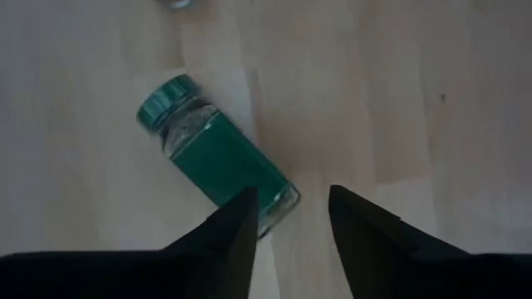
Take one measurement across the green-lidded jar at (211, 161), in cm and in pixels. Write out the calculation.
True span ~ 3.9 cm
Edge pixels: (191, 180), (241, 133)
Span in the image = sqrt((241 - 191)**2 + (180 - 133)**2) = 69 px
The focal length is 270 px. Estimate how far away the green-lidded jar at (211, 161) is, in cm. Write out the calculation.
Distance = focal length * true span / span in the image = 270 * 3.9 / 69 = 15.3 cm
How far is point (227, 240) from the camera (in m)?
0.063
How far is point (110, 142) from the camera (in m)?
0.198
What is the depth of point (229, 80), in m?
0.197
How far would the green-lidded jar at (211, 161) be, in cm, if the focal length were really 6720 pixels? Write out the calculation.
Distance = focal length * true span / span in the image = 6720 * 3.9 / 69 = 379.8 cm
